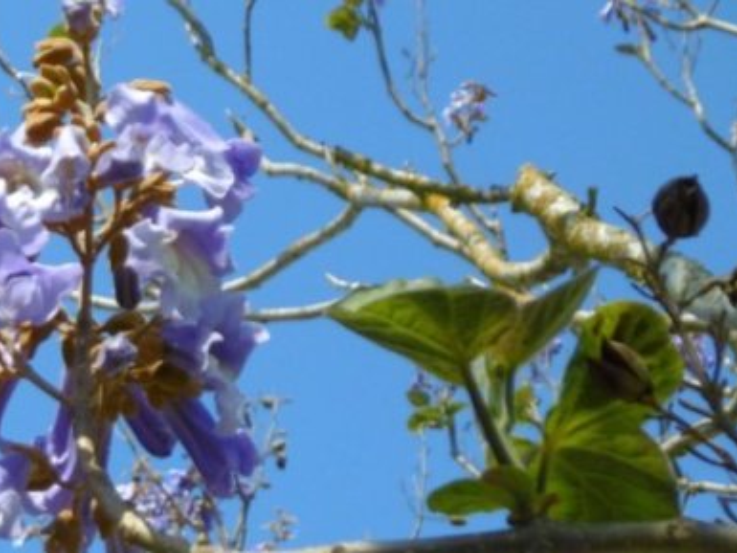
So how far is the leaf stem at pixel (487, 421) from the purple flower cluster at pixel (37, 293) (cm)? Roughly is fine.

About 21 centimeters.

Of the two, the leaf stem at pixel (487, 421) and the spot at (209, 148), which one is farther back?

The spot at (209, 148).

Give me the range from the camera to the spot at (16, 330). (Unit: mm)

About 1041 millimeters.

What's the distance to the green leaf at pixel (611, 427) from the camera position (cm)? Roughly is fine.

About 101 centimeters.

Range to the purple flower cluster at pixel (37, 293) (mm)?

About 1039 millimeters.

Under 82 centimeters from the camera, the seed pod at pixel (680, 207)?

No.

